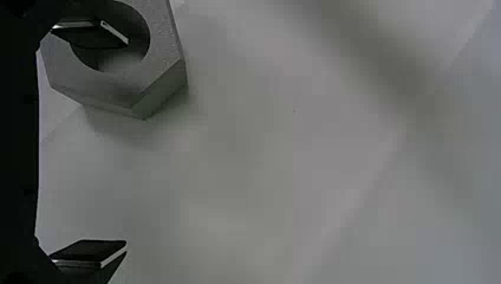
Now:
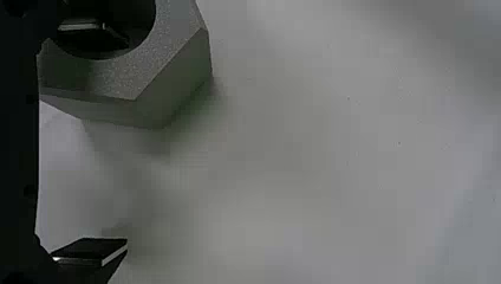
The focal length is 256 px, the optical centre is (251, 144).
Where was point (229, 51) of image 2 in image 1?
[203, 62]
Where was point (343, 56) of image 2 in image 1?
[291, 72]
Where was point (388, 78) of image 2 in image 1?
[323, 92]
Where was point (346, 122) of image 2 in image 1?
[289, 124]
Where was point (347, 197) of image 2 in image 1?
[285, 178]
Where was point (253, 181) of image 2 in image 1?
[217, 164]
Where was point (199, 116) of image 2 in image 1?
[177, 113]
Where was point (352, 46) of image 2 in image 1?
[299, 65]
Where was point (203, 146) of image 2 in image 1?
[180, 136]
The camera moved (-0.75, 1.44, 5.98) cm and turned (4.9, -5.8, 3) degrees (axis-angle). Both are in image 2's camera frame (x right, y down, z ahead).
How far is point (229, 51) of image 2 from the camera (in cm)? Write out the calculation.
Same point in image 1: (203, 62)
Lens distortion: small
With the camera's turn undone = (203, 62) rotated by (-4.9, 5.8, -3) degrees = (227, 88)
Disparity in y = 88 - 51 = 37 px
Pixels from centre = 88 - 144 = -56 px
Depth = (focal length * move down - pixels from centre * move ahead) / disparity = (256 * 1.44 - (-56) * 5.98) / 37 = (368.64 - (-334.88)) / 37 = 703.52 / 37 = 19.0 cm
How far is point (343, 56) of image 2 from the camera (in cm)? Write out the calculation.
Same point in image 1: (291, 72)
Lens distortion: small
With the camera's turn undone = (291, 72) rotated by (-4.9, 5.8, -3) degrees = (314, 91)
Disparity in y = 91 - 56 = 35 px
Pixels from centre = 91 - 144 = -53 px
Depth = (focal length * move down - pixels from centre * move ahead) / disparity = (256 * 1.44 - (-53) * 5.98) / 35 = (368.64 - (-316.94)) / 35 = 685.58 / 35 = 19.6 cm
